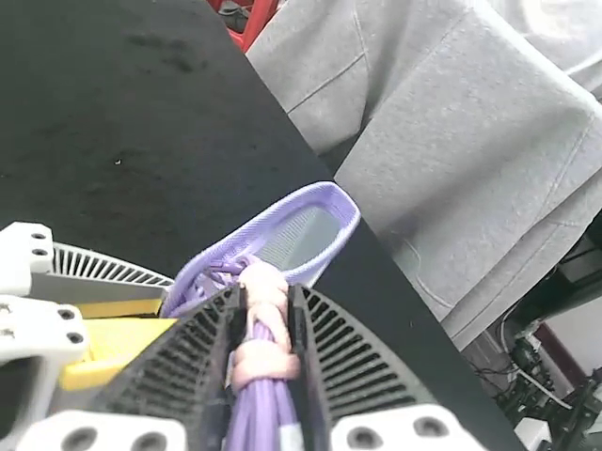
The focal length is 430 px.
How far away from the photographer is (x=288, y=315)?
127mm

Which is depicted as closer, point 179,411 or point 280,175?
point 179,411

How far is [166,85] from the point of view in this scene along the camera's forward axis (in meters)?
0.519

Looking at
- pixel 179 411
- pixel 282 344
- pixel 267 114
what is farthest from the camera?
pixel 267 114

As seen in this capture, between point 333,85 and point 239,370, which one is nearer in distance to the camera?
point 239,370

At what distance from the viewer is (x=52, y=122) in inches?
16.65

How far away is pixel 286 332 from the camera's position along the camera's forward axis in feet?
0.401

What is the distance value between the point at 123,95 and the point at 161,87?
4.9cm

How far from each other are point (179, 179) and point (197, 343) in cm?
37.1

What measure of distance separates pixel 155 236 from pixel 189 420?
34.6 cm

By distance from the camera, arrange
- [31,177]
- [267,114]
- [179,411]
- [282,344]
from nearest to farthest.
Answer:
1. [179,411]
2. [282,344]
3. [31,177]
4. [267,114]

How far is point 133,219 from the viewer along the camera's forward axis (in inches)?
15.96

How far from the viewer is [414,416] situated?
7.9 centimetres

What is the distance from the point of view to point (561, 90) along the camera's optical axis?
0.471 m

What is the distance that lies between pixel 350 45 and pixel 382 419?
0.568 metres

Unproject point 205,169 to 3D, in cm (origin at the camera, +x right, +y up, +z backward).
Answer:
(-10.1, 5.8, -47.5)

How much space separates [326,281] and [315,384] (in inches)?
14.76

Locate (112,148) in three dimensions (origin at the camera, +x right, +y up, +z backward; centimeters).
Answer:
(-18.7, 7.4, -43.7)

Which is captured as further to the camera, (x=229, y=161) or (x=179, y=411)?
(x=229, y=161)

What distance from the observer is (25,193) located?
0.374m

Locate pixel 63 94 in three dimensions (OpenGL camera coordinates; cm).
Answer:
(-24.3, 13.3, -44.7)

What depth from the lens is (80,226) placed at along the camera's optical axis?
38.0 centimetres

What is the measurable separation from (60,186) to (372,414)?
393mm
